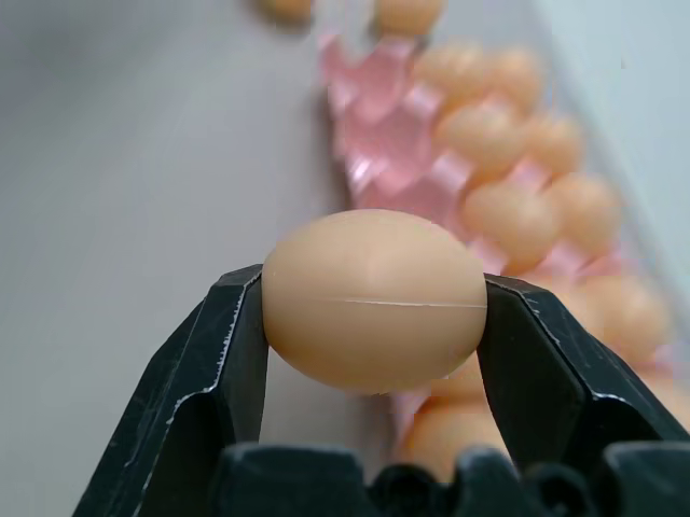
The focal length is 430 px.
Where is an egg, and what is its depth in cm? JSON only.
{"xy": [374, 295], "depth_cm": 7.9}
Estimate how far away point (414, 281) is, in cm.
8.1
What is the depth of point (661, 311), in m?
0.17
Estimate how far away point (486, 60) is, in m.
0.21
